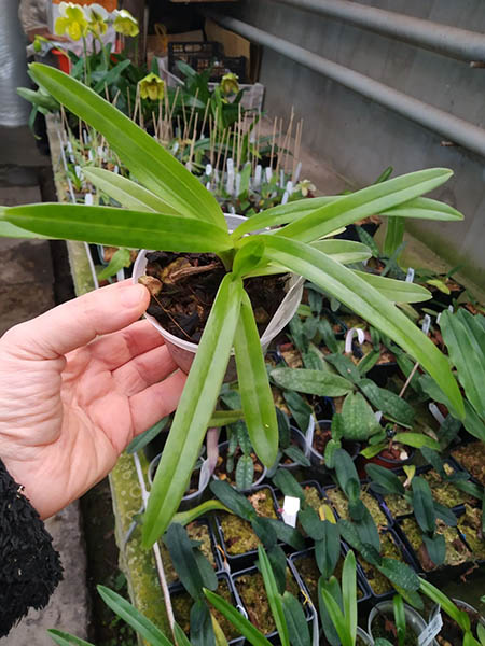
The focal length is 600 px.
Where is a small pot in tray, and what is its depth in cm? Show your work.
Location: (243, 530)
Edges: (227, 562), (267, 485)
Span in the image = sqrt((267 - 227)**2 + (562 - 485)**2) = 87 px
Real span ~ 7.9 cm
Distance from the camera = focal length * real span / span in the image = 600 * 7.9 / 87 = 54.5 cm
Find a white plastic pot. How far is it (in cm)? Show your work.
Location: (268, 334)
Edges: (150, 321), (299, 304)
Span in the image = sqrt((299 - 150)**2 + (321 - 304)**2) = 150 px
Real span ~ 9.8 cm
Distance from the camera = focal length * real span / span in the image = 600 * 9.8 / 150 = 39.2 cm
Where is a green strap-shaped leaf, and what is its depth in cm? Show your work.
Location: (194, 409)
Edges: (149, 545), (237, 280)
Span in the image = sqrt((237 - 149)**2 + (545 - 280)**2) = 279 px
Real span ~ 15.0 cm
Distance from the camera = focal length * real span / span in the image = 600 * 15.0 / 279 = 32.3 cm
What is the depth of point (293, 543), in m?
0.522
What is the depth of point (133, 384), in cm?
50.2
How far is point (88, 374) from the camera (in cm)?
48.6
